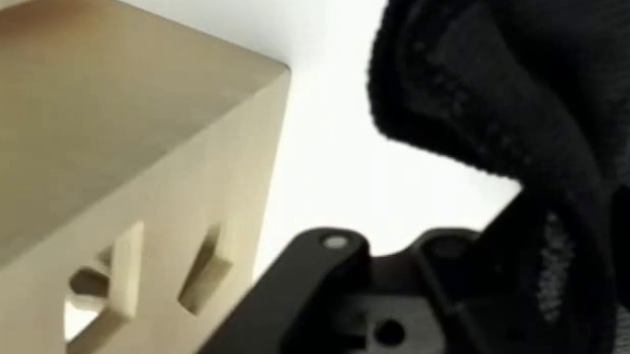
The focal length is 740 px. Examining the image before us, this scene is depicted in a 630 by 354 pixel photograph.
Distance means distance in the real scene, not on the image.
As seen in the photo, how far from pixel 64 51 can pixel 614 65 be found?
0.181 metres

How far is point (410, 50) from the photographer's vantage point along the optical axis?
0.152 metres

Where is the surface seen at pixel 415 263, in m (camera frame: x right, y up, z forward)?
(0.016, -0.014, 0.119)

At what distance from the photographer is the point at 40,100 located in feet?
0.763

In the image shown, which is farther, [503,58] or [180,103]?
[180,103]

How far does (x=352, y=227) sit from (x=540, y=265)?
0.181 meters

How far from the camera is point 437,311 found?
0.112m

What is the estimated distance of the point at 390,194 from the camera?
0.285 metres

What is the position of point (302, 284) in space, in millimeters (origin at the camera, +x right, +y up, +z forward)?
(-2, -16, 116)

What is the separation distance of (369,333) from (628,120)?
96mm

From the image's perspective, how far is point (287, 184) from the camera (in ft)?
0.999

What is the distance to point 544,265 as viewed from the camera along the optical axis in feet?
0.396

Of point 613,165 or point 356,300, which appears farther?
point 613,165

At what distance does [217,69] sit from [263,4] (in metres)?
0.029

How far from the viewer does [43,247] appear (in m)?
0.185

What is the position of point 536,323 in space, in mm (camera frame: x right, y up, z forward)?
(29, -19, 96)

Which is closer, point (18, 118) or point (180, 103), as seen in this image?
point (18, 118)

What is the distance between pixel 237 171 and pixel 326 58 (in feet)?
0.169

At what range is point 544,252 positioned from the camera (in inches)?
4.88

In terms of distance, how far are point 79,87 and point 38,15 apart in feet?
0.172

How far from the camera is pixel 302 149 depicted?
0.294 metres

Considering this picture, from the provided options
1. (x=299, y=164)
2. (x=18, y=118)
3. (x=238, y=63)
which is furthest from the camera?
(x=299, y=164)

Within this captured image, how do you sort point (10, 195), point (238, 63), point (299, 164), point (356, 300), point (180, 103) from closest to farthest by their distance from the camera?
point (356, 300), point (10, 195), point (180, 103), point (238, 63), point (299, 164)
